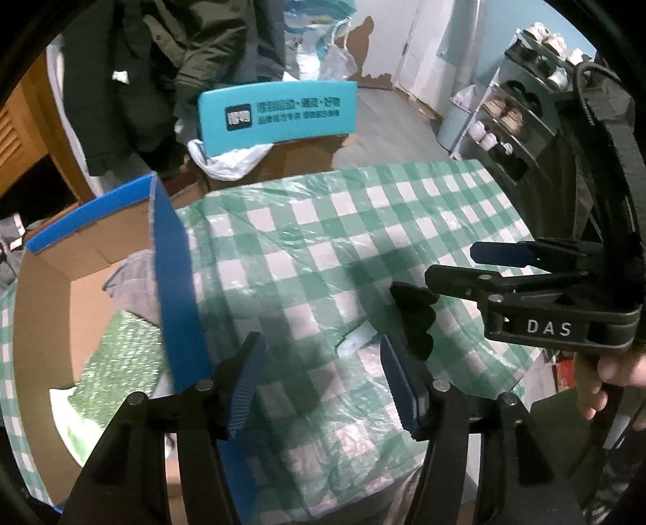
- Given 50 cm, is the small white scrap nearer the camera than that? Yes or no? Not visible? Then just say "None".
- yes
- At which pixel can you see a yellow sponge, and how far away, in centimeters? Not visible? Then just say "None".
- None
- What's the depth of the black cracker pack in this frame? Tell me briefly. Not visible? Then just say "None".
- None
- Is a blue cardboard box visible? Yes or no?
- yes
